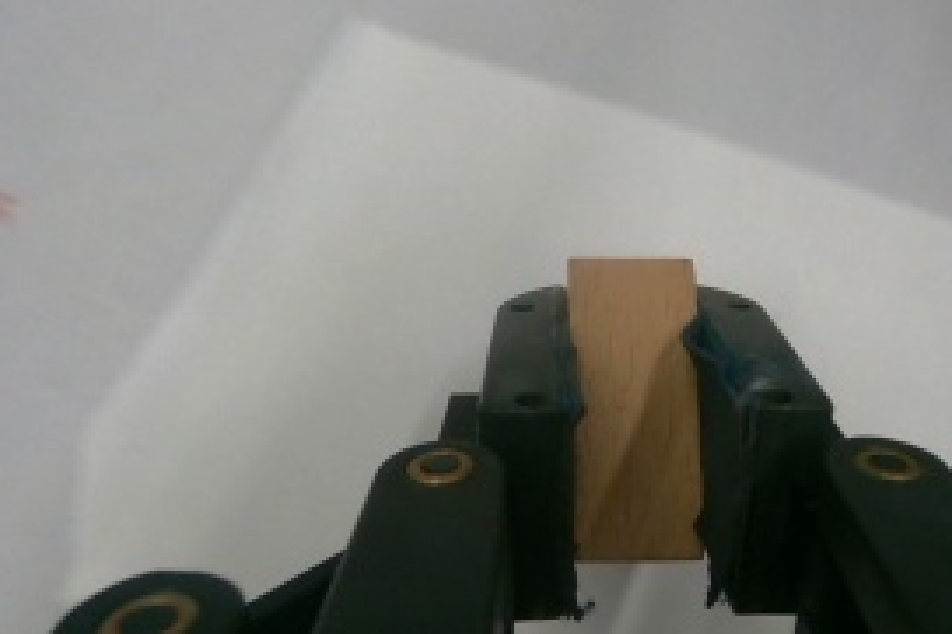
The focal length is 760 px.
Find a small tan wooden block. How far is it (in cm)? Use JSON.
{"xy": [631, 295], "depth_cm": 10.0}
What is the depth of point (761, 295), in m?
0.13
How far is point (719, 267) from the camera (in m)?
0.13
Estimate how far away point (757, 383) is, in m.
0.08
